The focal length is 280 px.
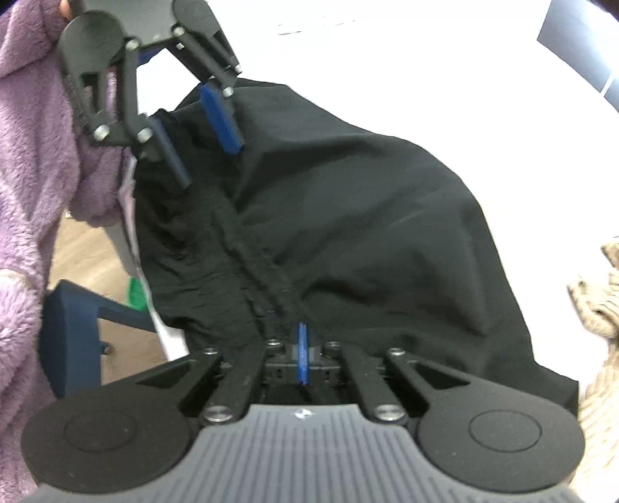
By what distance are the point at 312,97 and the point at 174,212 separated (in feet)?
0.78

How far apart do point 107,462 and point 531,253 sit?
0.35m

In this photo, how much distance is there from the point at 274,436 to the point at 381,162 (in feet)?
0.83

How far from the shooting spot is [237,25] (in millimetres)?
495

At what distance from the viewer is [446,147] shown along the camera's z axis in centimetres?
30.5

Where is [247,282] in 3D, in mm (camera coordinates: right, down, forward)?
(-45, 18, 225)

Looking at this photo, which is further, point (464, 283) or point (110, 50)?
point (464, 283)

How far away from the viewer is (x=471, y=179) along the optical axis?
28.3 cm

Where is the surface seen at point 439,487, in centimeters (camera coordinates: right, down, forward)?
(2.3, 3.9, 3.4)

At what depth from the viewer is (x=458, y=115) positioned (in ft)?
1.11

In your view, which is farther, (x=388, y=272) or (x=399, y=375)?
(x=388, y=272)

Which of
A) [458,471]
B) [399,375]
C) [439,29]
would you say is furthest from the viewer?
[439,29]

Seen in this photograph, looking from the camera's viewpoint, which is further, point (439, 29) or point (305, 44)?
point (439, 29)

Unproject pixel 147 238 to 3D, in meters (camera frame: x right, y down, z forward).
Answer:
(-0.142, -0.019, 0.235)

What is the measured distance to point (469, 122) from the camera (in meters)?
0.33

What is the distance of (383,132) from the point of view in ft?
1.01

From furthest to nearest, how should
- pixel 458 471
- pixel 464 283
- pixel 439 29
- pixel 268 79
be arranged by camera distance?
pixel 439 29, pixel 268 79, pixel 464 283, pixel 458 471

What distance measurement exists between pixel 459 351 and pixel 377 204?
0.14 meters

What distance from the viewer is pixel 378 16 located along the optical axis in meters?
0.53

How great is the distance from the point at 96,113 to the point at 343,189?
0.20m

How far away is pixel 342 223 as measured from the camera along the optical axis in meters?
0.23

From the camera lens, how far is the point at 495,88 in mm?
395

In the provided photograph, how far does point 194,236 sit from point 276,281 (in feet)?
0.27
